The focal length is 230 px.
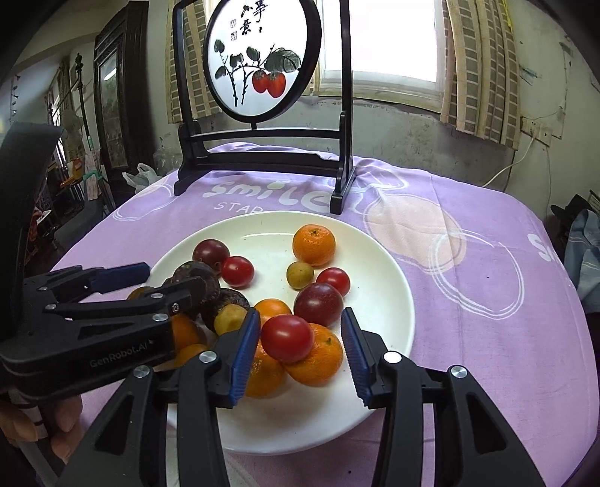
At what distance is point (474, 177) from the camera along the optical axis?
750 millimetres

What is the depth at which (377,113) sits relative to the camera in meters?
0.773

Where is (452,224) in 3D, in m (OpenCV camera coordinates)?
(0.222, -0.046, 0.286)

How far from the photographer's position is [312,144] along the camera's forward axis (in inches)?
37.60

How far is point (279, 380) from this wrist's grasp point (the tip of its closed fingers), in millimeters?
51

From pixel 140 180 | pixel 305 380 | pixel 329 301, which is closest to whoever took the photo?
pixel 305 380

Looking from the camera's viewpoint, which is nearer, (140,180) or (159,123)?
(140,180)

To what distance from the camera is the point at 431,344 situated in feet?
0.563

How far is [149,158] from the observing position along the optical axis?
120.3 centimetres

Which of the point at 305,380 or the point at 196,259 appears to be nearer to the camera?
the point at 305,380

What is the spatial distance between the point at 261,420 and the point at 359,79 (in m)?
1.055

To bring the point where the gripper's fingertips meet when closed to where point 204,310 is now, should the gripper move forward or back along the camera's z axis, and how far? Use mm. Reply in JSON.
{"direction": "forward", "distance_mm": 41}

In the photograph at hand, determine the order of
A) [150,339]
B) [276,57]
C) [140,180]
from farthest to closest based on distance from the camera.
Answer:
[140,180], [276,57], [150,339]

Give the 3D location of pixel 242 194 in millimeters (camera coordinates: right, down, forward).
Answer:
(-102, -105, 380)

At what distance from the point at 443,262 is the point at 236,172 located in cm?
42.0

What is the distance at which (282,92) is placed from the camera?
0.286 meters

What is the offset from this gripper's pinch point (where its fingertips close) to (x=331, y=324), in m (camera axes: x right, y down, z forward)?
(0.022, 0.017, 0.043)

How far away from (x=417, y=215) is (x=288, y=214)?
18.8 cm

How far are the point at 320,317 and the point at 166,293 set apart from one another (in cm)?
10.8

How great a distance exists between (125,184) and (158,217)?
138.6cm

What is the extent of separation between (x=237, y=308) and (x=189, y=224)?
0.226 m

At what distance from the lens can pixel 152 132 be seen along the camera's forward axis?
115.3cm

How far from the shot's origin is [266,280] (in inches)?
9.18

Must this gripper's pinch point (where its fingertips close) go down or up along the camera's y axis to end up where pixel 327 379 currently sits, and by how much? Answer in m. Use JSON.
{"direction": "down", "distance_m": 0.047}

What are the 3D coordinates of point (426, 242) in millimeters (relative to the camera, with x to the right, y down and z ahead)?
(159, -16, 264)

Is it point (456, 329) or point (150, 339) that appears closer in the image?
point (150, 339)

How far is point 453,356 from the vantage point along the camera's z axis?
158 mm
